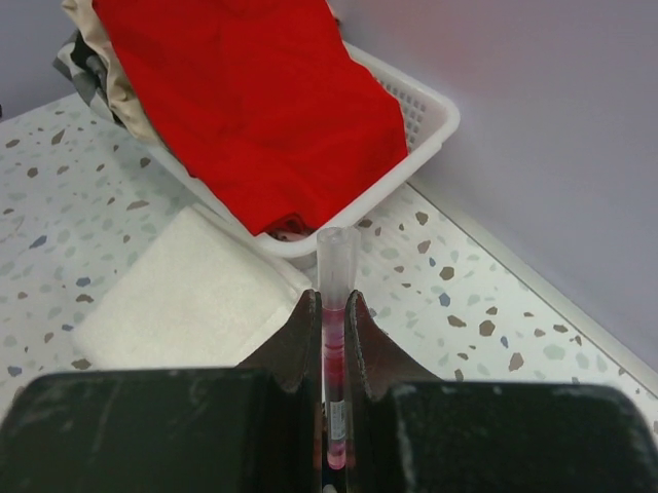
Measured from the camera, is the spot at pixel x=392, y=372 farther than the spot at pixel x=290, y=200?

no

Measured from the camera, is the spot at pixel x=385, y=75 farther than the spot at pixel x=138, y=316?

yes

Measured from the camera, is the spot at pixel x=278, y=61 farther than the spot at pixel x=39, y=193?

no

If I'm looking through this camera, how far away is the spot at pixel x=196, y=55? Round it.

approximately 39 cm

